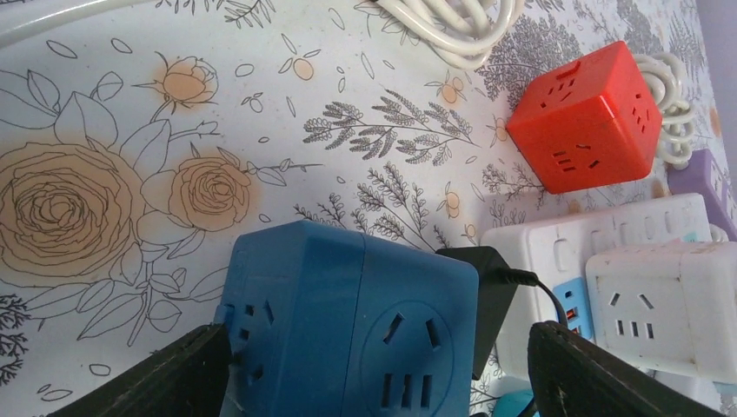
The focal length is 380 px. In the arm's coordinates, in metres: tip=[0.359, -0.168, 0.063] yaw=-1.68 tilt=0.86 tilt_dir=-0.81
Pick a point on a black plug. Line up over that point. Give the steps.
Black plug: pixel (497, 277)
Going straight down, the gripper lands at: (377, 343)
Offset right in the picture ≈ 0.078 m
Offset up in the picture ≈ 0.016 m
Picture right, in the arm's axes = (cos(yaw), sin(yaw)) = (cos(-1.68), sin(-1.68)) = (-0.109, -0.994)
Picture up, in the arm's axes = (-sin(yaw), cos(yaw)) = (0.994, -0.109)
Move = offset right * picture right + offset up * picture up = 0.078 * (-0.109, -0.994) + 0.016 * (0.994, -0.109) = (0.007, -0.079) m
New position = tip + move = (0.359, -0.168) + (0.007, -0.079) = (0.366, -0.247) m
Distance to move = sqrt(0.007^2 + (-0.079)^2) = 0.079 m
Lined up before moving (within 0.02 m)? 0.079 >= 0.02, so no
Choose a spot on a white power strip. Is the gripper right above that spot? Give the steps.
White power strip: pixel (548, 247)
Going straight down, the gripper lands at: (377, 343)
Offset right in the picture ≈ 0.125 m
Offset up in the picture ≈ 0.031 m
Picture right, in the arm's axes = (cos(yaw), sin(yaw)) = (cos(-1.68), sin(-1.68)) = (-0.109, -0.994)
Picture up, in the arm's axes = (-sin(yaw), cos(yaw)) = (0.994, -0.109)
Move = offset right * picture right + offset up * picture up = 0.125 * (-0.109, -0.994) + 0.031 * (0.994, -0.109) = (0.017, -0.128) m
New position = tip + move = (0.359, -0.168) + (0.017, -0.128) = (0.376, -0.296) m
Distance to move = sqrt(0.017^2 + (-0.128)^2) = 0.129 m
Lined up (within 0.02 m)? 0.129 >= 0.02, so no
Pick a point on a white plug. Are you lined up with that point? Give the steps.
White plug: pixel (661, 286)
Going straight down, the gripper lands at: (377, 343)
Offset right in the picture ≈ 0.155 m
Offset up in the picture ≈ 0.011 m
Picture right, in the arm's axes = (cos(yaw), sin(yaw)) = (cos(-1.68), sin(-1.68)) = (-0.109, -0.994)
Picture up, in the arm's axes = (-sin(yaw), cos(yaw)) = (0.994, -0.109)
Move = offset right * picture right + offset up * picture up = 0.155 * (-0.109, -0.994) + 0.011 * (0.994, -0.109) = (-0.006, -0.155) m
New position = tip + move = (0.359, -0.168) + (-0.006, -0.155) = (0.353, -0.323) m
Distance to move = sqrt((-0.006)^2 + (-0.155)^2) = 0.155 m
Lined up (within 0.02 m)? 0.155 >= 0.02, so no
